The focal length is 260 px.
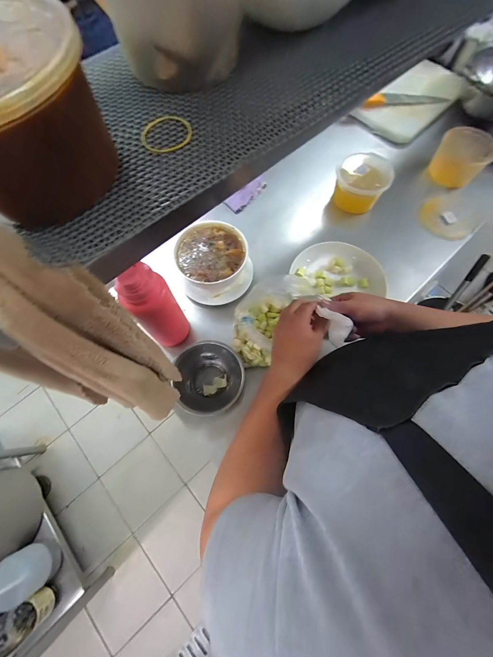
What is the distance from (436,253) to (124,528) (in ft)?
5.936

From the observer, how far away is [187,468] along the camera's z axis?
54.37 inches

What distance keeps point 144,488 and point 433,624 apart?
1604 millimetres

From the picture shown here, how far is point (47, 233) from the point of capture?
217 millimetres

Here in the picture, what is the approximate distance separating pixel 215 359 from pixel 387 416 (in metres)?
0.361

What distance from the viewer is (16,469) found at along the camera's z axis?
119.9 cm

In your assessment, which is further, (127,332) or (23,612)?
(23,612)

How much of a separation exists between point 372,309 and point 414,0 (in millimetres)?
402

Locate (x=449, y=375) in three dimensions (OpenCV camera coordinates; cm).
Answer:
(26.9, 6.2, 34.6)

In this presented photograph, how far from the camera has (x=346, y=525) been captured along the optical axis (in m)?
0.145

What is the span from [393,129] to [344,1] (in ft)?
2.825

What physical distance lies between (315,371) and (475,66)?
1.218 metres

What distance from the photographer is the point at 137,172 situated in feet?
0.793

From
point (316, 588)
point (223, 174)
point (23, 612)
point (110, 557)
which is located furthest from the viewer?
point (110, 557)

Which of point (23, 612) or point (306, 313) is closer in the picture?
point (306, 313)

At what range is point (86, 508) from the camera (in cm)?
128.5

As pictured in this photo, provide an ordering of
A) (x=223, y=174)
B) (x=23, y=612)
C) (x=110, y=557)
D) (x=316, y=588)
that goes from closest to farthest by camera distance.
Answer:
(x=316, y=588), (x=223, y=174), (x=23, y=612), (x=110, y=557)

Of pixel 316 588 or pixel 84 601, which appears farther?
pixel 84 601

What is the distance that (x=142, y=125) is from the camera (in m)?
0.264

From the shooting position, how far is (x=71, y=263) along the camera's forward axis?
20.1cm

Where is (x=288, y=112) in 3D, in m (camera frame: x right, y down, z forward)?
(0.042, -0.213, 0.259)

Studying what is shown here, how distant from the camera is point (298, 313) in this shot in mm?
429

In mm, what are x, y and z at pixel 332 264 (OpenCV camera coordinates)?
(230, -170, 697)
